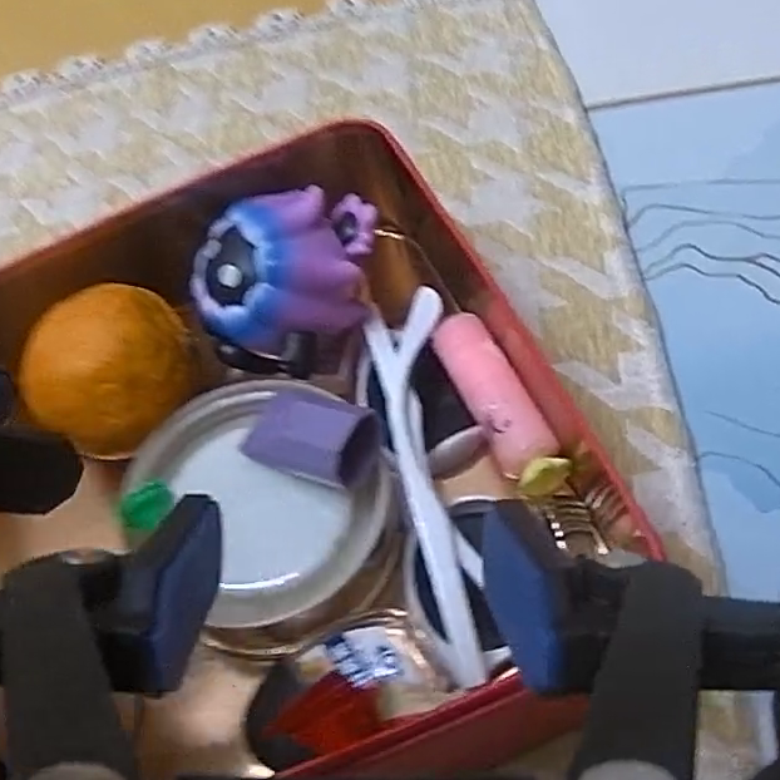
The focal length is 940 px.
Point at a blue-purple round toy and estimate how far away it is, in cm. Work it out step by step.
Position in the image: (274, 280)
Edge pixels: (191, 275), (361, 275)
Apparent size = 361 - 191 = 170 px
True size ≈ 5.2 cm
Distance from the camera = focal length * true size / apparent size = 940 * 5.2 / 170 = 28.8 cm
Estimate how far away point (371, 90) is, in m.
0.395
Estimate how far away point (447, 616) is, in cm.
22.0
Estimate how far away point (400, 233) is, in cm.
31.5
